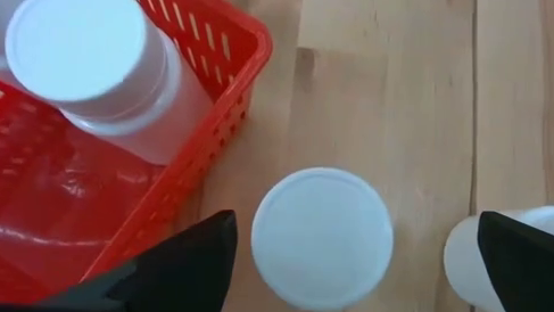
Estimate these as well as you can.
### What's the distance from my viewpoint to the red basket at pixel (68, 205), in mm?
157

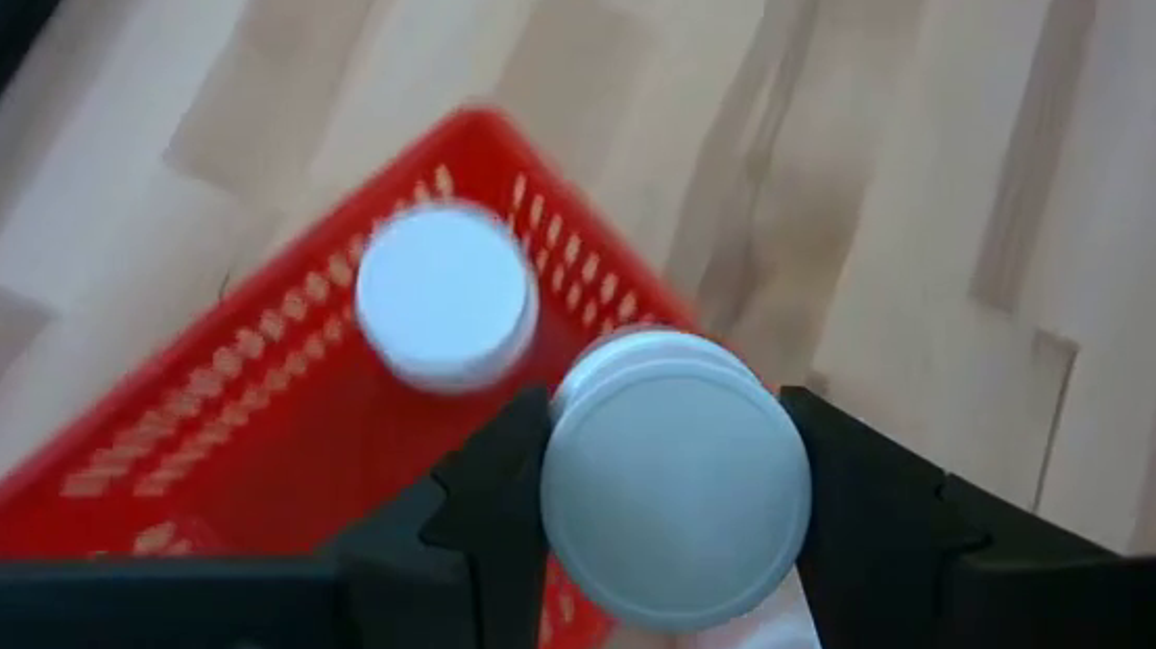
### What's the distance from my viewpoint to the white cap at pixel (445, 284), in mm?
142

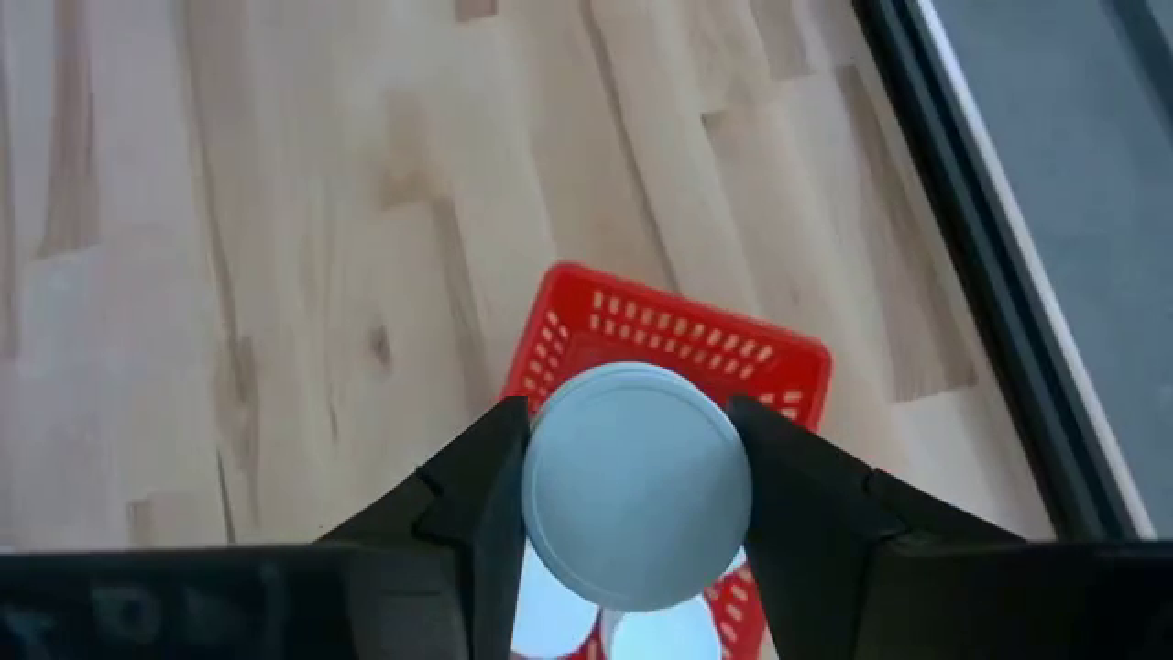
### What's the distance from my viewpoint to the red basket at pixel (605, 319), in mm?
259

